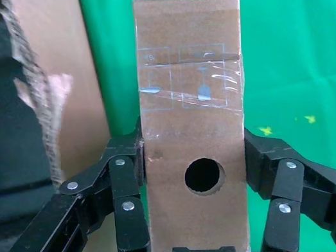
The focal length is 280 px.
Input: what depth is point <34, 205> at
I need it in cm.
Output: Approximately 41.1cm.
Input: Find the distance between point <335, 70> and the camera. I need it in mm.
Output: Approximately 374mm.
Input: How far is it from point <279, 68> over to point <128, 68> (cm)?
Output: Approximately 20.1cm.
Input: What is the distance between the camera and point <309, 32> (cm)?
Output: Approximately 36.5cm.
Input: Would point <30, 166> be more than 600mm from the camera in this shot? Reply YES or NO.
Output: NO.
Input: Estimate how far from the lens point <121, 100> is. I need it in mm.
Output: Approximately 368mm.
